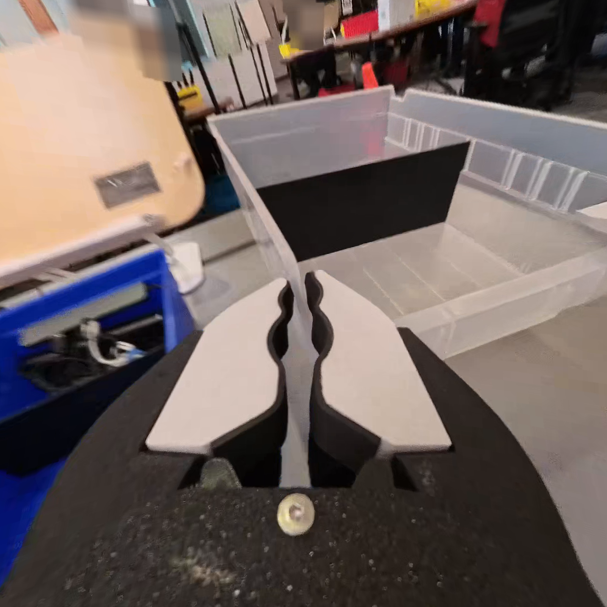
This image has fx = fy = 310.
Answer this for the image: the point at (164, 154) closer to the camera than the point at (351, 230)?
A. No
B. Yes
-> A. No
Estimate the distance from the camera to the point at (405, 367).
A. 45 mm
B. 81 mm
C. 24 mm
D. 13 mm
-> B. 81 mm
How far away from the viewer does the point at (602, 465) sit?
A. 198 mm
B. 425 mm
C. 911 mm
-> A. 198 mm
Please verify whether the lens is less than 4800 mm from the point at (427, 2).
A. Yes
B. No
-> A. Yes
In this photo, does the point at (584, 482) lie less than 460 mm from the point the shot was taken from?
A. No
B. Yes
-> B. Yes
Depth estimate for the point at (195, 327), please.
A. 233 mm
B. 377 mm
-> B. 377 mm
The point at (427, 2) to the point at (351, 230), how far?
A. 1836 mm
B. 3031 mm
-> B. 3031 mm
